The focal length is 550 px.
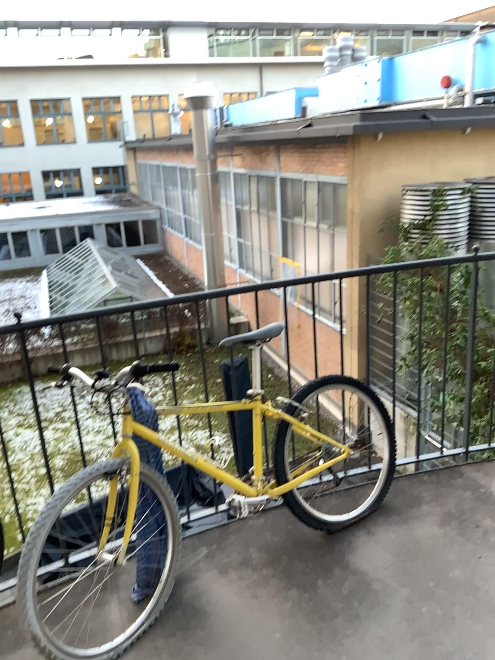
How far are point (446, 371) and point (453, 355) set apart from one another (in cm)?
8

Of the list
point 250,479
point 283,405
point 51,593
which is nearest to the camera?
point 51,593

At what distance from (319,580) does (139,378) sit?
100 centimetres

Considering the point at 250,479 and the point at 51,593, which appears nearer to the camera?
the point at 51,593

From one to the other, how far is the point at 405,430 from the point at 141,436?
1.37 m

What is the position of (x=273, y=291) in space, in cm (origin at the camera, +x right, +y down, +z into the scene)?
(11, -13, 224)

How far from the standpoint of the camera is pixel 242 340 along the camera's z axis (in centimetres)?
217

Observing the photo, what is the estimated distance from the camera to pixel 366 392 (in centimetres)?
245

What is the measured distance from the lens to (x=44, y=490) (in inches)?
74.7

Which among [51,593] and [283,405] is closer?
[51,593]

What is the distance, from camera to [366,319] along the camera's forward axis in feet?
7.87

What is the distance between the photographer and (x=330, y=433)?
237 cm

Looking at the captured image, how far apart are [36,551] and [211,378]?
830mm

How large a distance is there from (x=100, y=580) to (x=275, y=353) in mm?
1063

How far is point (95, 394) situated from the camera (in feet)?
6.08

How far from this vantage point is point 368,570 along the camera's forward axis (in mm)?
2064

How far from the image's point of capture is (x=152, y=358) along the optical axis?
206cm

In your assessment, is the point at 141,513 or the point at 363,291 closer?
the point at 141,513

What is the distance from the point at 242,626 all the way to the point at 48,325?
3.99 feet

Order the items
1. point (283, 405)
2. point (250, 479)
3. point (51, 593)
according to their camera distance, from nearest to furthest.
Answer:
point (51, 593) < point (250, 479) < point (283, 405)

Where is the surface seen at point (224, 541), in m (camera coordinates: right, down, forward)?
(-0.09, 0.90, 2.25)

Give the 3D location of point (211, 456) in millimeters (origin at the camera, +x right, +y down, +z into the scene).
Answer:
(-133, 508, 2088)

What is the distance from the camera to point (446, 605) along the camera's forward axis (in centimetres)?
189
